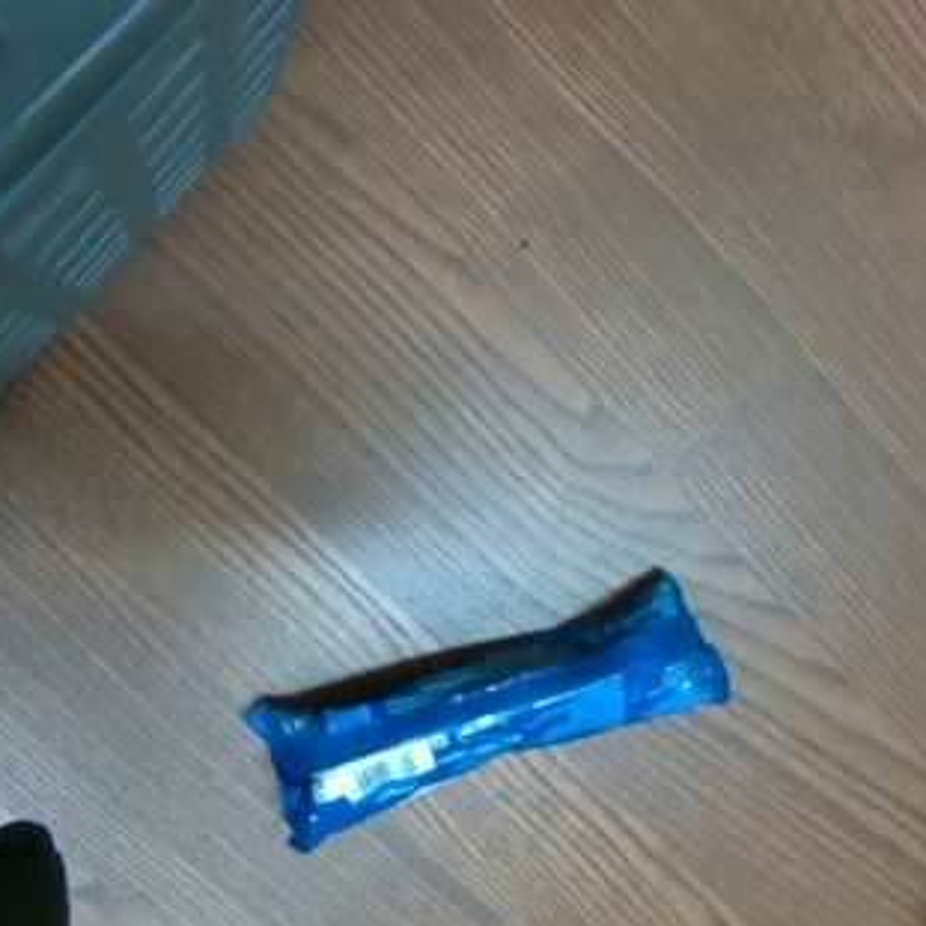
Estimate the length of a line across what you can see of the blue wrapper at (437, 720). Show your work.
Real size ≈ 18.0 cm
Edges: (281, 777), (695, 628)
Size in pixels = √((695 − 281)² + (777 − 628)²) = 440 px
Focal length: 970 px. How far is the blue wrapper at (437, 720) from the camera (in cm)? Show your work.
Depth = focal length × real size ÷ size in pixels = 970 × 18.0 ÷ 440 = 39.7 cm
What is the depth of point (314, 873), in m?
0.41
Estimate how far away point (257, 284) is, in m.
0.38
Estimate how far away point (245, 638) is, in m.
0.39
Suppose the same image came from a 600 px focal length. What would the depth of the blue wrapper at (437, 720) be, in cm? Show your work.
Depth = focal length × real size ÷ size in pixels = 600 × 18.0 ÷ 440 = 24.5 cm
